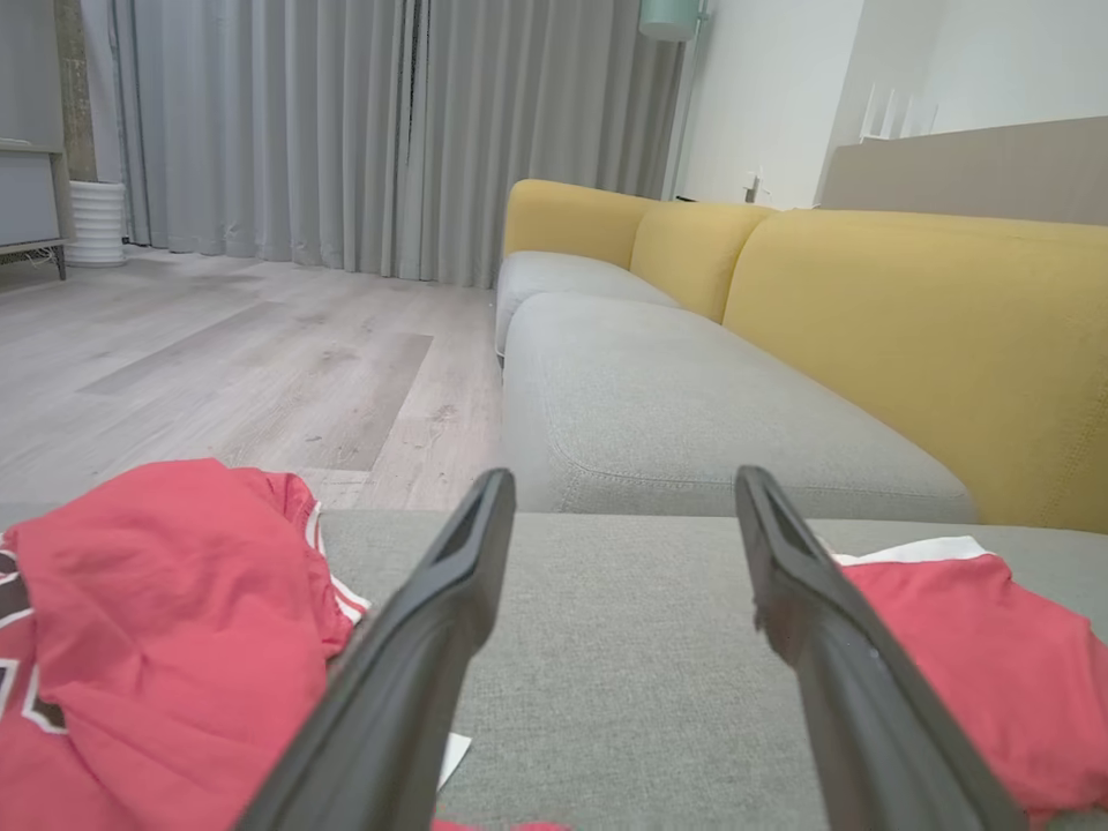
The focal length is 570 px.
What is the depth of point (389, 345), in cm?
200.6
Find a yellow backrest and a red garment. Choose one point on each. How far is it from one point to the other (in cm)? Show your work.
Yellow backrest: pixel (1064, 350), depth ≈ 66.7 cm
Red garment: pixel (1085, 740), depth ≈ 22.1 cm
Gap in the image plane ≈ 41.7 cm
Depth gap = 66.7 − 22.1 = 44.6 cm
Straight-line distance = √(gap in the image plane² + depth gap²) = √(41.7² + 44.6²) = 61.1 cm
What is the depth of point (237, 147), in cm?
293.9
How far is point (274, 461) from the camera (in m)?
1.134
